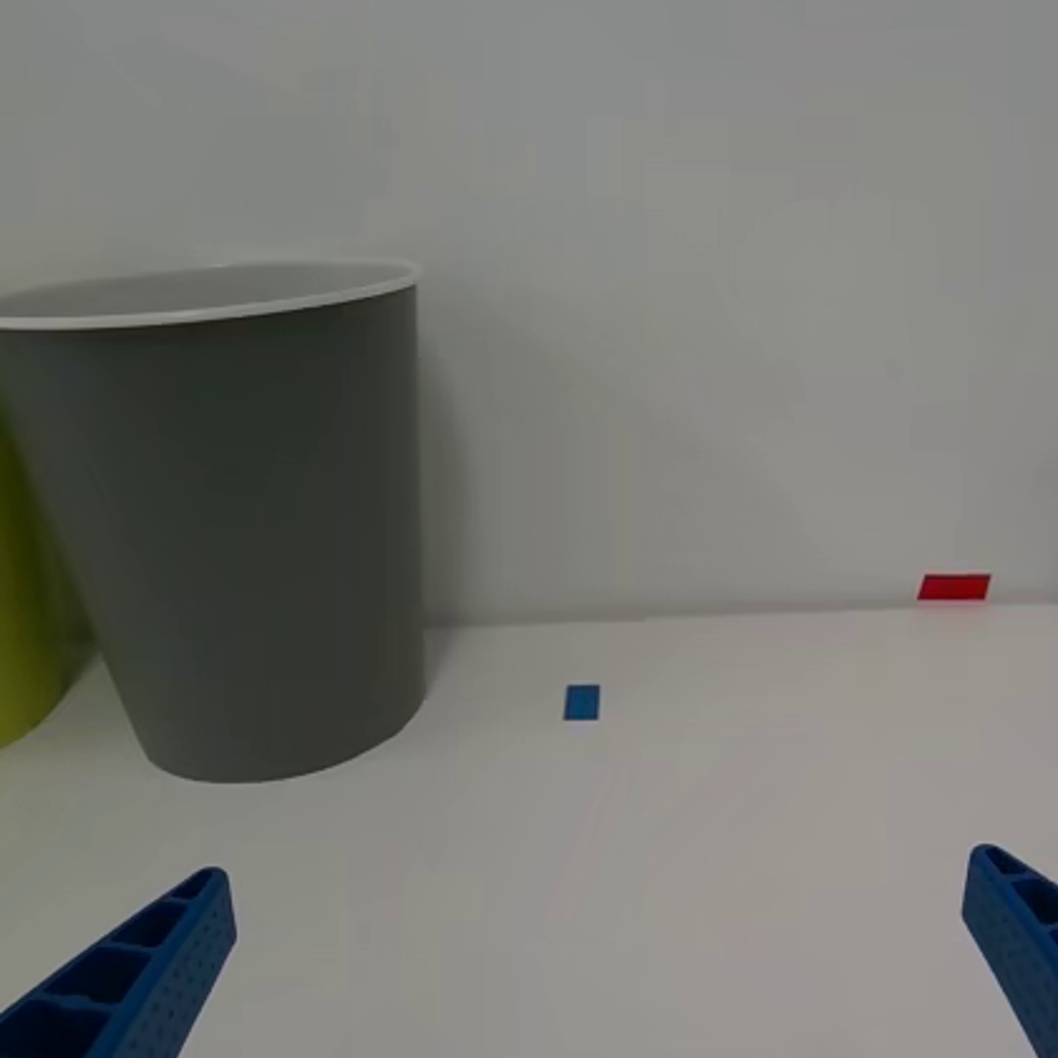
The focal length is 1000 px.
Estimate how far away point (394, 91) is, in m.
0.516
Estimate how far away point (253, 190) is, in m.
0.537
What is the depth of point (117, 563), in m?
0.438
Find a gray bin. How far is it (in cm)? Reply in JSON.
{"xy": [238, 507], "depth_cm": 42.7}
